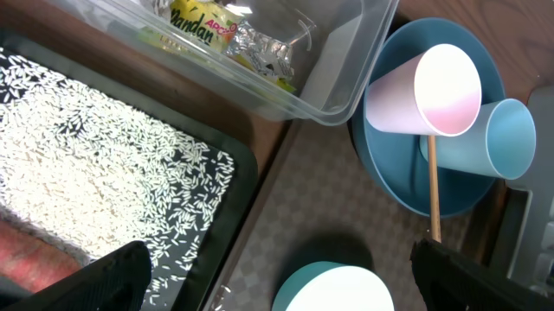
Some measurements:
Operator: Which direction, right or left, would a robot push the bowl near 391,158 to get it to the black tray near 229,220?
Robot: left
Operator: Is the black tray near 229,220 down or up from the bowl near 391,158, going by the image?
Robot: down
